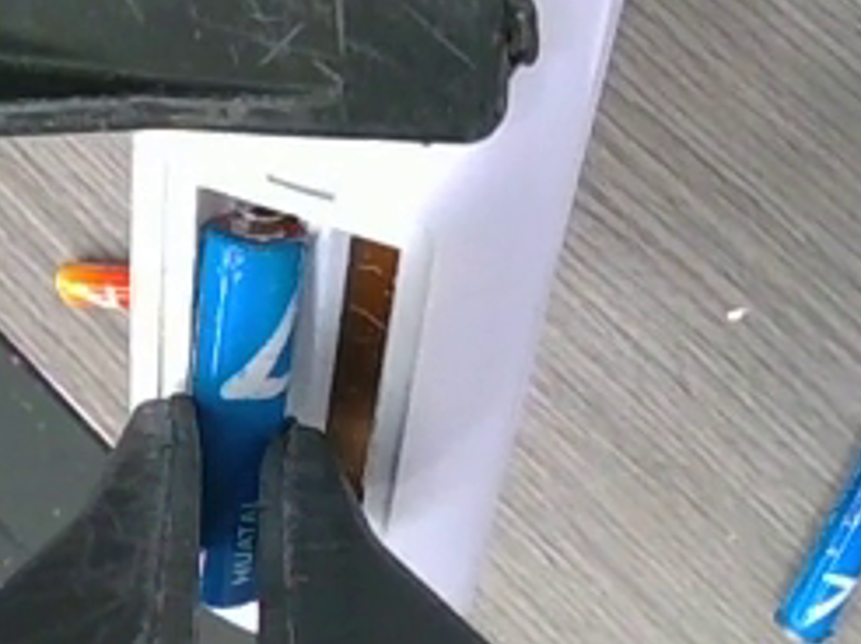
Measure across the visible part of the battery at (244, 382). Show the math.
Actual size ≈ 4.2 cm
Edge pixels: (233, 608), (254, 213)
Size in pixels = √((254 - 233)² + (608 - 213)²) = 396 px
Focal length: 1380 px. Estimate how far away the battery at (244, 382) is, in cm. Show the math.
Distance from the camera = focal length · actual size / size in pixels = 1380 · 4.2 / 396 = 14.6 cm
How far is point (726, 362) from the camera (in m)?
0.273
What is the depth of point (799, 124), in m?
0.258
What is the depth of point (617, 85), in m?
0.271
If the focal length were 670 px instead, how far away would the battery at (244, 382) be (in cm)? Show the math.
Distance from the camera = focal length · actual size / size in pixels = 670 · 4.2 / 396 = 7.1 cm
